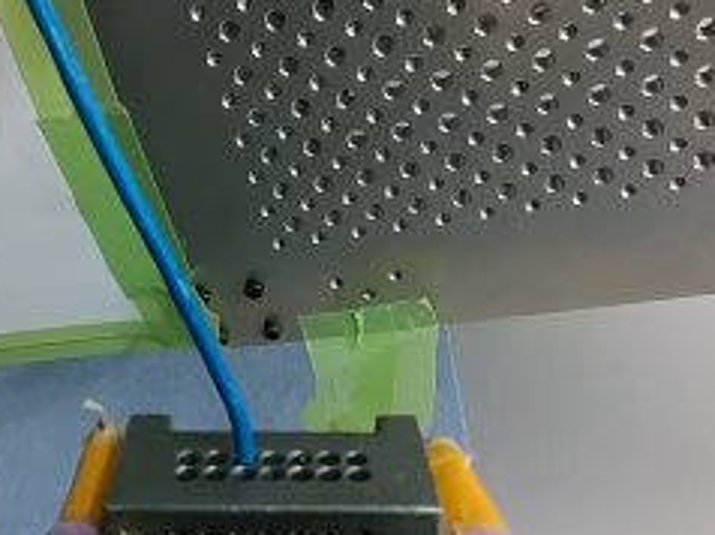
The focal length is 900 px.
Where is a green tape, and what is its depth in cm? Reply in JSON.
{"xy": [377, 344], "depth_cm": 48.4}
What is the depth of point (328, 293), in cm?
46.6
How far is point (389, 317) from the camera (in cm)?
47.2
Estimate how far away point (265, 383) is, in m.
0.622
